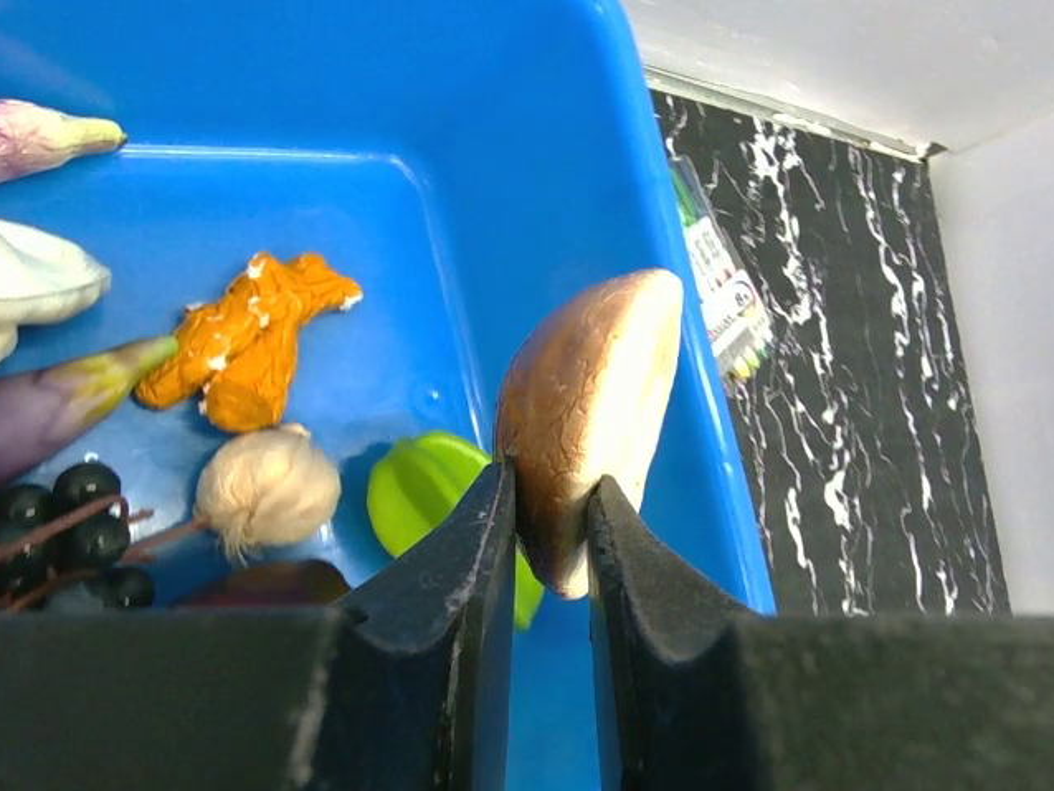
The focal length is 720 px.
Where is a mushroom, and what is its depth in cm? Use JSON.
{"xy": [588, 397], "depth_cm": 12.9}
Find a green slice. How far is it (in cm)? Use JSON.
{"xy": [428, 487], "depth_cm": 28.1}
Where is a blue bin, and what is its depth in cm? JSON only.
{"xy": [536, 132], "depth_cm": 29.7}
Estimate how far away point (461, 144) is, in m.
0.325
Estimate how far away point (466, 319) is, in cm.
34.6
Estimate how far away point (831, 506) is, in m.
0.507
